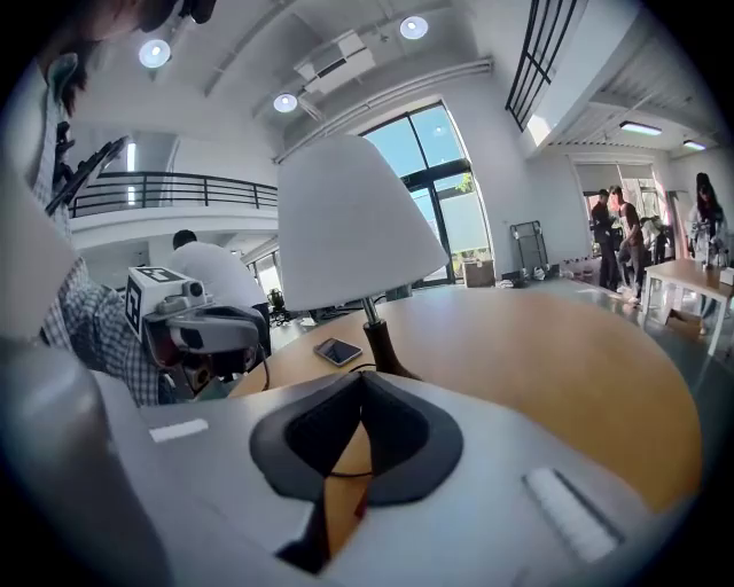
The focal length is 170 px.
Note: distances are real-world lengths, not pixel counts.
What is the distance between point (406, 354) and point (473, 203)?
4042 mm

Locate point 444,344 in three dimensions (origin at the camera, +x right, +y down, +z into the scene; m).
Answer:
(0.181, 0.131, 0.365)

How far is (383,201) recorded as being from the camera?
13.5cm

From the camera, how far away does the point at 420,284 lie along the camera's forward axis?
407.6 cm

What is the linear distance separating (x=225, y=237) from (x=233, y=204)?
0.843m

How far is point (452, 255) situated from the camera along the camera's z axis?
11.863 ft

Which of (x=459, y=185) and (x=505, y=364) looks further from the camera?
(x=459, y=185)

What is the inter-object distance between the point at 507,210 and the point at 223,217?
5625mm

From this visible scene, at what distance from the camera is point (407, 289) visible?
2.380 m

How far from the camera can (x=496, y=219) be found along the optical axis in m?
2.770

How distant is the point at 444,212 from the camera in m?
3.451

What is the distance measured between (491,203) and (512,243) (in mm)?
883

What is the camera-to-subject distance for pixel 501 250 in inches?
112.15

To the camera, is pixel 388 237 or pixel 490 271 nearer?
pixel 388 237

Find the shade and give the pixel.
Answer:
(354, 224)

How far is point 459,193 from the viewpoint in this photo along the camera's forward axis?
3.197 metres

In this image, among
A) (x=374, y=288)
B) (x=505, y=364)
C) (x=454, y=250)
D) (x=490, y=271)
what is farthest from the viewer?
(x=454, y=250)

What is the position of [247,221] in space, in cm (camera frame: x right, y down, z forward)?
(-261.2, -145.3, 323.8)
